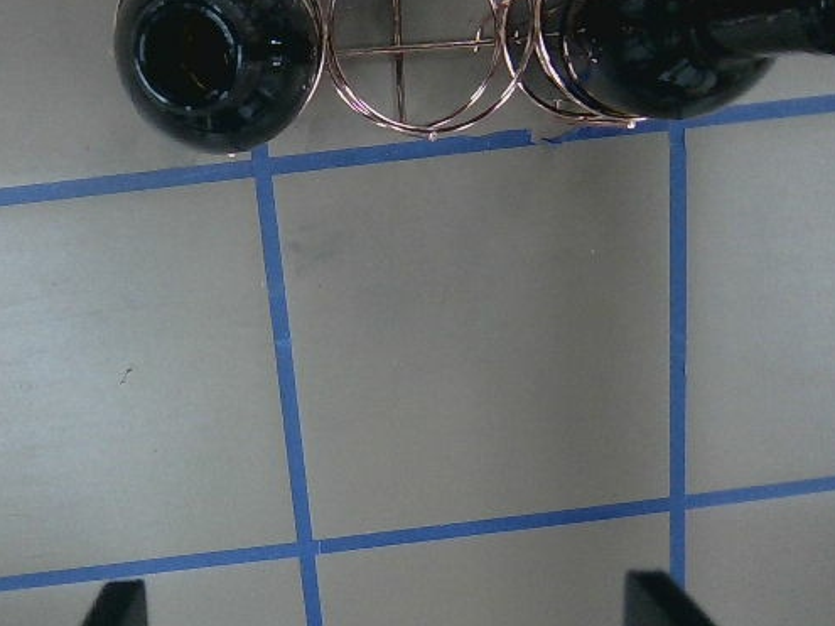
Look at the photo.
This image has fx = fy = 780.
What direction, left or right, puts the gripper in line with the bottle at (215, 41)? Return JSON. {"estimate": "left"}
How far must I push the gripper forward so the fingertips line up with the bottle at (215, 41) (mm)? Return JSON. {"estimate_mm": 33}
